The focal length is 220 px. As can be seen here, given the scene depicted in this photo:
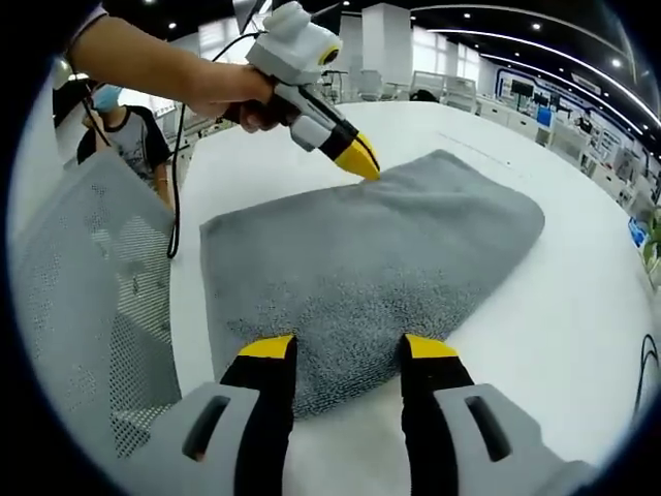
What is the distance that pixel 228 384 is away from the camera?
0.058 meters

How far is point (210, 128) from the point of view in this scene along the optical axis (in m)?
2.711

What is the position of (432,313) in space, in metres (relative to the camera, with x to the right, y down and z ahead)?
(0.060, 0.048, 0.130)

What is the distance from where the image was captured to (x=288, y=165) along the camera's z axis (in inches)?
12.81

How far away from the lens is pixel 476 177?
26.2 centimetres

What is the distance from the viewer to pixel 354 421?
93 millimetres

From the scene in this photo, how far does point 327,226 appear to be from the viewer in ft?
0.625

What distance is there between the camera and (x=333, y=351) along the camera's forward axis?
116mm

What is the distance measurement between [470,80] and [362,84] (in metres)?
1.752

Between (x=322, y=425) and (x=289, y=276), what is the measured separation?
106 millimetres

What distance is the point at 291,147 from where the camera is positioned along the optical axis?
39.3cm

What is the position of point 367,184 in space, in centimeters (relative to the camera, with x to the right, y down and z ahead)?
(2.9, -6.5, 24.7)

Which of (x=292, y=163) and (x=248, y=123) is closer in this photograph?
(x=248, y=123)

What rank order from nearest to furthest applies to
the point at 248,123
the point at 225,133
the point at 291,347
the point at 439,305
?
the point at 291,347 → the point at 439,305 → the point at 248,123 → the point at 225,133

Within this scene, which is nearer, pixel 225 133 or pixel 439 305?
pixel 439 305

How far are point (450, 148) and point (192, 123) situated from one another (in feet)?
12.318

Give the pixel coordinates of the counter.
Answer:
(578, 300)

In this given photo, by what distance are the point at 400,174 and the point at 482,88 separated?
721.6cm
